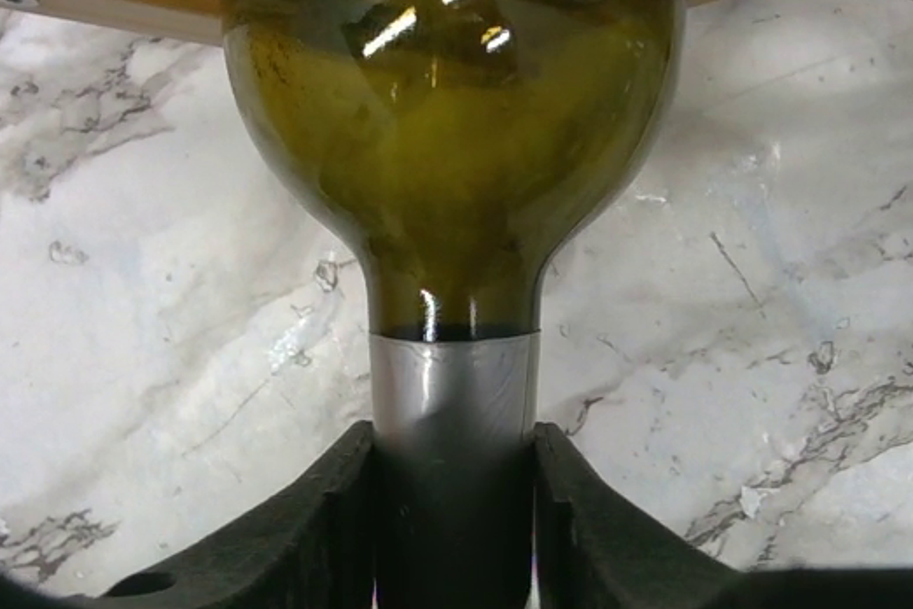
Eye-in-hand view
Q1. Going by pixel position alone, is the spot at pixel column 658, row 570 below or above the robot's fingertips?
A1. In the 2D image, the spot at pixel column 658, row 570 is below the robot's fingertips.

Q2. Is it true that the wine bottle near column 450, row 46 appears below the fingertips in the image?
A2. No.

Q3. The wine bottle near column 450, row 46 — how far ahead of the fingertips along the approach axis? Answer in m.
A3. It's 0.016 metres.

